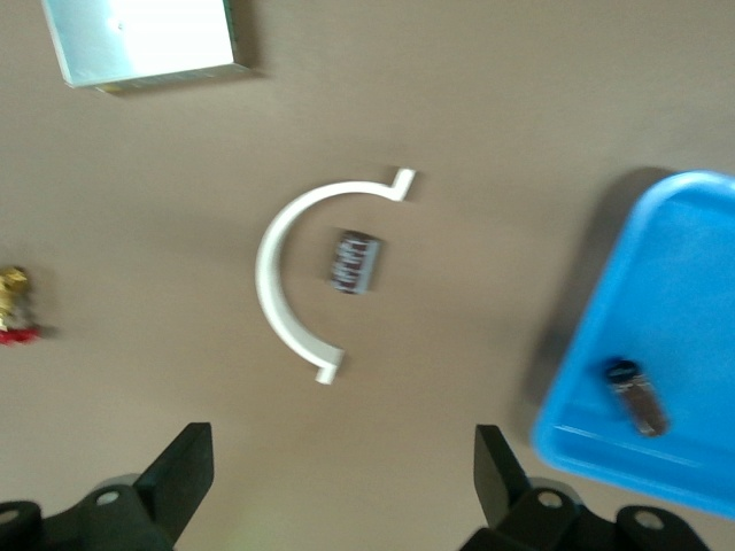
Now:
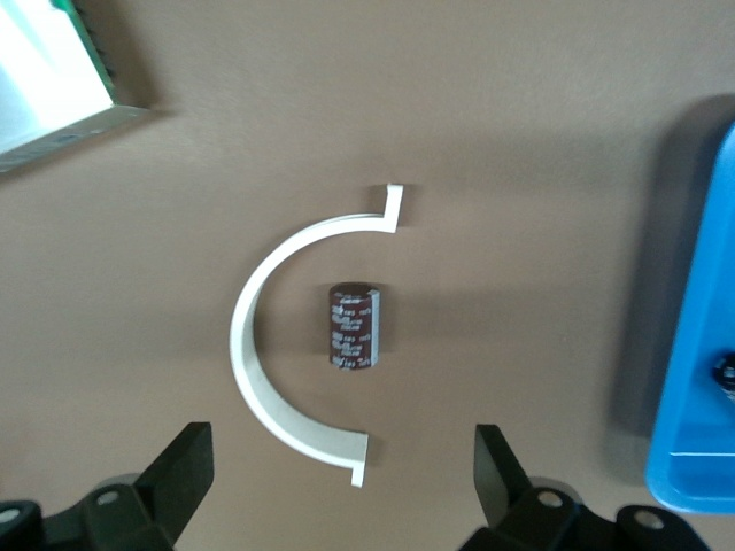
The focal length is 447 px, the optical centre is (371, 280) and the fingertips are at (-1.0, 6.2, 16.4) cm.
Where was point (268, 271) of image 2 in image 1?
[302, 207]
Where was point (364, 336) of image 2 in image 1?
[359, 270]
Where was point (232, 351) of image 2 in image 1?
[261, 257]
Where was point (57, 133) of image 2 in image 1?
[189, 72]
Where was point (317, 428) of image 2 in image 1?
[306, 335]
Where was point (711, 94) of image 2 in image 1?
[648, 165]
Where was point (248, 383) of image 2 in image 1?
[267, 286]
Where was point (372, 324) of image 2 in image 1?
[367, 263]
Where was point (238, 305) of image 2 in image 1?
[274, 226]
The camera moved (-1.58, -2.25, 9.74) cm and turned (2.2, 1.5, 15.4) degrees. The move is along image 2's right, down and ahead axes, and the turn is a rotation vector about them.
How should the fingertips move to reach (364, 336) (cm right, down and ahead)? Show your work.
In image 1: (359, 270)
Lens distortion: small
With the camera's turn undone = (359, 270) rotated by (-2.2, -1.5, -15.4) degrees = (347, 292)
Disparity in y = 292 - 336 = -44 px
Pixels from centre = 292 - 280 = 12 px
Depth = (focal length · move down - pixels from centre · move ahead) / disparity = (447 · (-2.25) - 12 · 9.74) / (-44) = (-1005.75 - 116.88) / (-44) = -1122.63 / (-44) = 25.5 cm
Right of the camera = (x - centre x) · depth / focal length = (364 - 371) · 25.5 / 447 = -0.4 cm
Down from the camera = (y - centre y) · depth / focal length = (336 - 280) · 25.5 / 447 = 3.2 cm
Offset = (right, down, depth) - fingertips = (-0.4, 3.2, 25.5) - (-1.0, 6.2, 16.4) = (0.6, -3.0, 9.1) cm
Between the fingers? no
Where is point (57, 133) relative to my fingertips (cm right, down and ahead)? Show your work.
In image 1: (189, 72)
Lens distortion: small
With the camera's turn undone = (189, 72) rotated by (-2.2, -1.5, -15.4) degrees = (132, 147)
Disparity in x = 132 - 57 = 75 px
Pixels from centre = 132 - 371 = -239 px
Depth = (focal length · move right - pixels from centre · move ahead) / disparity = (447 · (-1.58) - (-239) · 9.74) / 75 = (-706.26 - (-2327.86)) / 75 = 1621.6 / 75 = 21.6 cm
Right of the camera ≈ -15.3 cm
Down from the camera ≈ -7.2 cm
Offset = (right, down, depth) - fingertips = (-15.3, -7.2, 21.6) - (-1.0, 6.2, 16.4) = (-14.3, -13.4, 5.2) cm
Between the fingers? no
